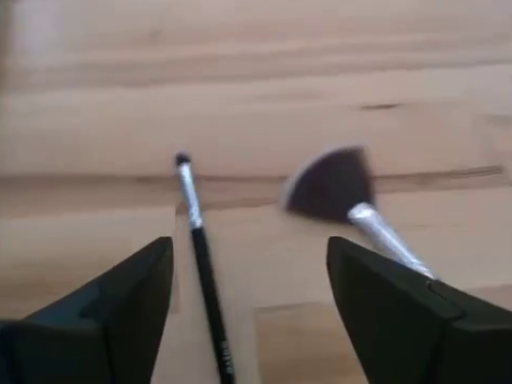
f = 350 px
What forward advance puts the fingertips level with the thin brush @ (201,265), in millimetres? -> Roughly 27 millimetres ahead of the tips.
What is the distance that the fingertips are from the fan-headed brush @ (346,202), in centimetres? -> About 6.5 centimetres straight-line.
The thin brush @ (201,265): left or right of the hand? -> Going by the photo, left.
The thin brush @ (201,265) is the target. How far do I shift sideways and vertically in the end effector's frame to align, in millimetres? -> It's 18 millimetres to the left and 20 millimetres down.
